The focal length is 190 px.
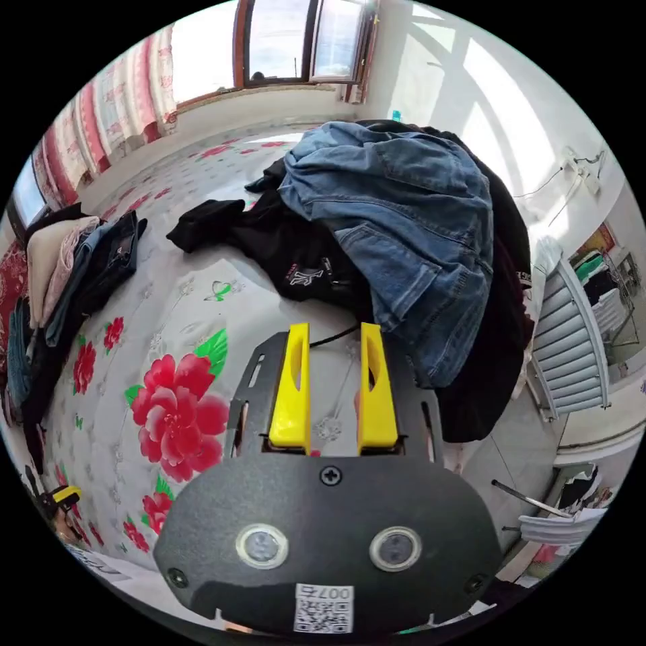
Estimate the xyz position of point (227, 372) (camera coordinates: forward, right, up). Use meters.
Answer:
(0.264, -0.152, -0.065)

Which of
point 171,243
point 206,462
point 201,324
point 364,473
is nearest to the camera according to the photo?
point 364,473

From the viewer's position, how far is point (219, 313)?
0.305 meters

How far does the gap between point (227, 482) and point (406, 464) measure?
5.4cm

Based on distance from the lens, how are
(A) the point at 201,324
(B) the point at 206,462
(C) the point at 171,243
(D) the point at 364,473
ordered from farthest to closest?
(C) the point at 171,243
(A) the point at 201,324
(B) the point at 206,462
(D) the point at 364,473

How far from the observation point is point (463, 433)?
0.674ft

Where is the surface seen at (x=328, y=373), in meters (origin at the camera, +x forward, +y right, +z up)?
(0.271, 0.004, -0.062)

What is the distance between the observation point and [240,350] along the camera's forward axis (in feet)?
0.916

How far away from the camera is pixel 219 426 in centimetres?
23.0

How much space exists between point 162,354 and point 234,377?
16.4 cm

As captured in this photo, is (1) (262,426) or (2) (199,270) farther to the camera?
(2) (199,270)

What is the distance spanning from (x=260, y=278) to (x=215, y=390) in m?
0.210

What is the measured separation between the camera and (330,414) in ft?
0.811

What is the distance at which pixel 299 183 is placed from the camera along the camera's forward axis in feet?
0.952

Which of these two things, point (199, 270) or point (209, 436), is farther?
point (199, 270)

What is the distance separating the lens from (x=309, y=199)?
27.4 centimetres

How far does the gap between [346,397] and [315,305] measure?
15.5 centimetres

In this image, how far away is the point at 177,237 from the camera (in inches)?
12.92

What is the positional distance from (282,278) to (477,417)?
14.71 inches

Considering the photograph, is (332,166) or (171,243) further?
(171,243)

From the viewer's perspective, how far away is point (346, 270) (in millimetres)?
277

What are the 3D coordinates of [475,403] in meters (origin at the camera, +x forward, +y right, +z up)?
(0.212, 0.217, -0.106)

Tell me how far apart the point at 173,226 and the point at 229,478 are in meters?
0.677
